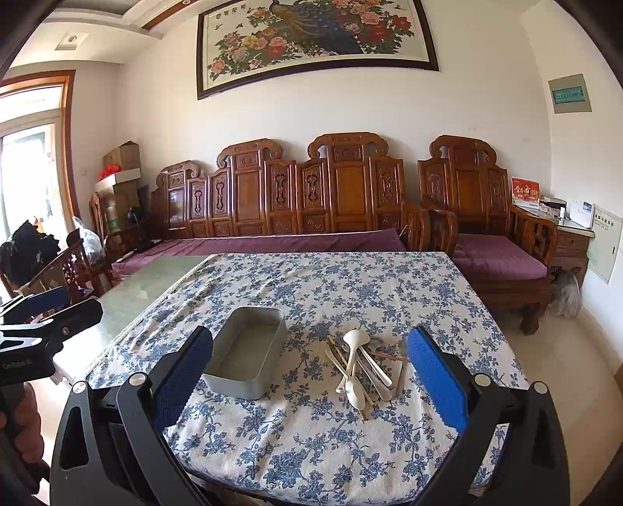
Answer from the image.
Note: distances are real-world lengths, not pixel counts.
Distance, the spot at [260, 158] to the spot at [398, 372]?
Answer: 157.0 cm
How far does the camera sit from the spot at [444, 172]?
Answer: 130.0 cm
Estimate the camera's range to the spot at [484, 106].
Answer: 107.0 cm
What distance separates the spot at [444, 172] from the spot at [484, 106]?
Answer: 66.0 cm
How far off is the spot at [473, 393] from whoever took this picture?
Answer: 6.0 cm
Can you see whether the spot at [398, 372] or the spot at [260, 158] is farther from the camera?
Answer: the spot at [260, 158]
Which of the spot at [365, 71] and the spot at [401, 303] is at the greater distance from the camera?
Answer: the spot at [365, 71]
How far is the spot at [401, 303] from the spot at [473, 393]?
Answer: 55.0 cm
